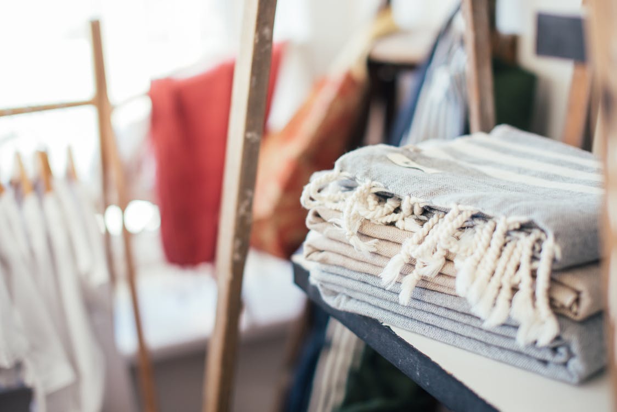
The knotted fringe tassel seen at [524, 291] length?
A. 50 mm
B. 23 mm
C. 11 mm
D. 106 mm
D
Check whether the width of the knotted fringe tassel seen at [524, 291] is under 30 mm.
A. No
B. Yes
B
